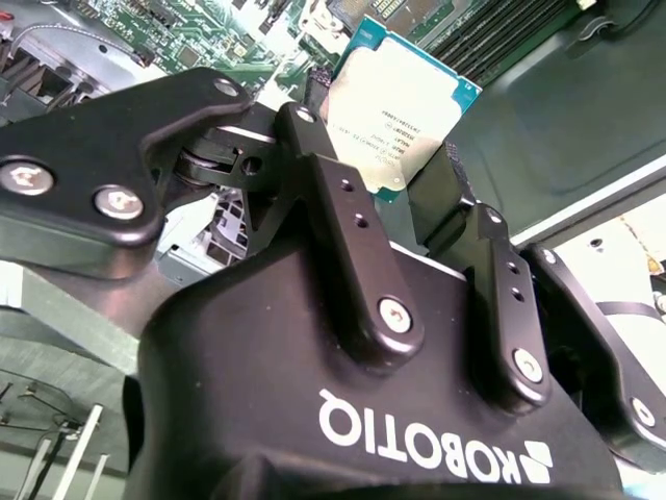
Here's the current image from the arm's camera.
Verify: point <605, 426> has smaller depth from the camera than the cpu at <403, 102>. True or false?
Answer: true
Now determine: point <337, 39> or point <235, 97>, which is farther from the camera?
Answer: point <337, 39>
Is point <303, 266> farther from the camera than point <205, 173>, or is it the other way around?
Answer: point <205, 173>
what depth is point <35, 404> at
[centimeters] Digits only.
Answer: 277.3
